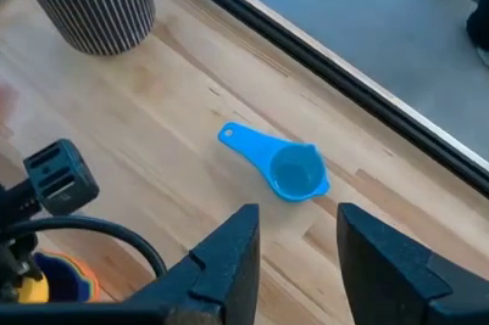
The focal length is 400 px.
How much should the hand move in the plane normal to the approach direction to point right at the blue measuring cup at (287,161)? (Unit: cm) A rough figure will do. right 1, down 11
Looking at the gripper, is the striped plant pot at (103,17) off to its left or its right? left
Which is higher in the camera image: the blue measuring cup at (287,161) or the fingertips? the blue measuring cup at (287,161)
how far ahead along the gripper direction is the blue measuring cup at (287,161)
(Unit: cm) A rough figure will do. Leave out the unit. 33
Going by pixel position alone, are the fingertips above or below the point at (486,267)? above
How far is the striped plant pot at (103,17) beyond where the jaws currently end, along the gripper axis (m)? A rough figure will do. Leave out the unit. 0.38
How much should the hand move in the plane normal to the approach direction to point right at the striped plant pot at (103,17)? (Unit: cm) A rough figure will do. left 20, up 4
